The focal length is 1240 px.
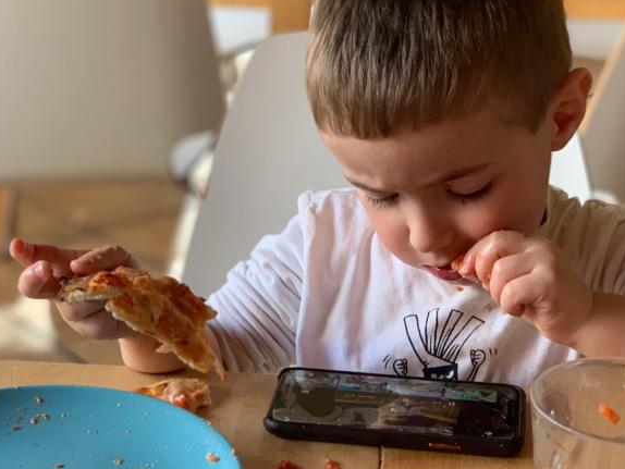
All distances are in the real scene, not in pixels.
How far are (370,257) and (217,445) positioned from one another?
1.26ft

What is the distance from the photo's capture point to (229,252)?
148 centimetres

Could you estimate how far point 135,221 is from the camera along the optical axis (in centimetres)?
318

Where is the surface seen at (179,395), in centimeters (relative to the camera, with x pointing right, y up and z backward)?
(-10, -12, -95)

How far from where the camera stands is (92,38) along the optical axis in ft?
6.86

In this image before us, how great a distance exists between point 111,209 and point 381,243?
214cm

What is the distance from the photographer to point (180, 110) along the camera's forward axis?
85.1 inches

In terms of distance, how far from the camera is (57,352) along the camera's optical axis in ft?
8.39

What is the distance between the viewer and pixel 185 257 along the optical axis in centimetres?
151

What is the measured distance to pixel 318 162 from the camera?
1.45 meters

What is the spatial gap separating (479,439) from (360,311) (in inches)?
13.5

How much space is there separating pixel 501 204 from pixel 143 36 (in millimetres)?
1224

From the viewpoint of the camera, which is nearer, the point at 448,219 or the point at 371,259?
the point at 448,219

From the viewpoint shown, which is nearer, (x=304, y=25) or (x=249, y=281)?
(x=249, y=281)

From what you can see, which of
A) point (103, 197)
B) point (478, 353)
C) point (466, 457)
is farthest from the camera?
point (103, 197)

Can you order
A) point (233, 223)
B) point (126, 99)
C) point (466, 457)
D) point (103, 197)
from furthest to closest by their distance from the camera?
1. point (103, 197)
2. point (126, 99)
3. point (233, 223)
4. point (466, 457)

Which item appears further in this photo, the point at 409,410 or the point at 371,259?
the point at 371,259

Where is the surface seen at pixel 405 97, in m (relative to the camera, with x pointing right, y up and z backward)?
(0.07, 0.10, -0.93)

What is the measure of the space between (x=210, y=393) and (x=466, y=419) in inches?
8.1

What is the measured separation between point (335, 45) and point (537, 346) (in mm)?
376

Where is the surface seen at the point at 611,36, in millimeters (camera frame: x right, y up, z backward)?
(579, 384, -2434)

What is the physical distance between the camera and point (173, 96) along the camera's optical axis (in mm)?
2148

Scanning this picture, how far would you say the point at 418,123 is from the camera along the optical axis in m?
0.94
